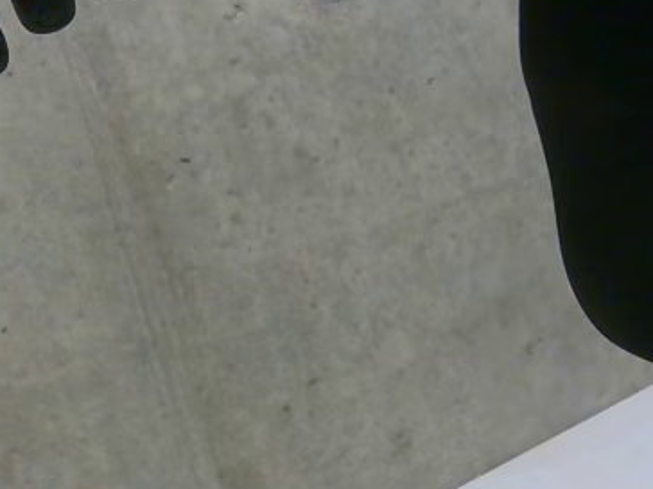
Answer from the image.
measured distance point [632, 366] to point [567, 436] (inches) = 5.9
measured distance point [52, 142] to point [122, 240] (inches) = 4.6
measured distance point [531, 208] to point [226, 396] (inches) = 17.5
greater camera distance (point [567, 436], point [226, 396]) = point [567, 436]
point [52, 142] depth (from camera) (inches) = 25.7
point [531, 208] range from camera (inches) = 35.2
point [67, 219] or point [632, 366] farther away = point [632, 366]
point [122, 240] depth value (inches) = 26.4
